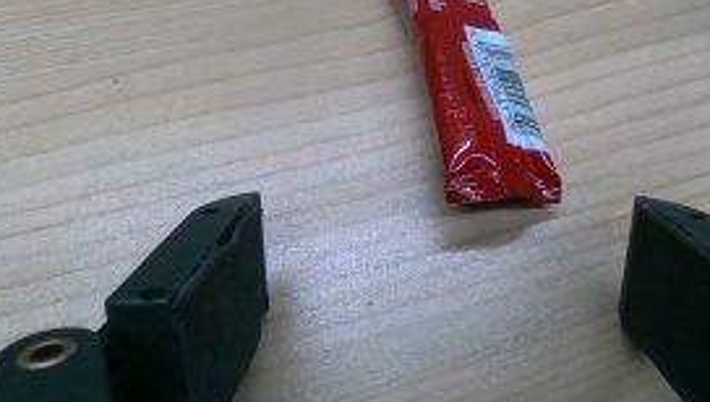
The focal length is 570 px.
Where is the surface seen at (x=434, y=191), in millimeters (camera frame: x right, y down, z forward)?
(17, -2, 119)

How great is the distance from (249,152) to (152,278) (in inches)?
2.37

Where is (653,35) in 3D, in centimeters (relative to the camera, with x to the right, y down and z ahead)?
(7.6, -4.2, 13.9)

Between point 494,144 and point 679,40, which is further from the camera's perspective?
point 679,40

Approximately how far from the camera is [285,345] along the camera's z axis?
0.105m

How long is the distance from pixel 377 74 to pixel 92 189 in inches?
2.68

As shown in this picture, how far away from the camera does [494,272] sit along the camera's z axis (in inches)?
4.32

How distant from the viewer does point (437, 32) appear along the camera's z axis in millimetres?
124

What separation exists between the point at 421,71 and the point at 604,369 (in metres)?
0.071

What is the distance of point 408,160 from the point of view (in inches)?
4.86

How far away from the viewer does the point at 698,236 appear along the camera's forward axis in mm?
72

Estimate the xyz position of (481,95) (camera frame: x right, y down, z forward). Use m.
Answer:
(0.026, -0.021, 0.114)

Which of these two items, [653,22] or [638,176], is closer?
[638,176]

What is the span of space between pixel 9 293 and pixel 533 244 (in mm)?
103

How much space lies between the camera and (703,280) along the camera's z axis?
2.66 inches

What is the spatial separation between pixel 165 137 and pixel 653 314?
0.104 metres

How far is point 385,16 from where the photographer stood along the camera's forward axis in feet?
0.477

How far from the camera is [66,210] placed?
121mm

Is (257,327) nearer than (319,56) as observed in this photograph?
Yes

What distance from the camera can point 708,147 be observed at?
0.399 ft

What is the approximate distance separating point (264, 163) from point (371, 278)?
3.6 cm
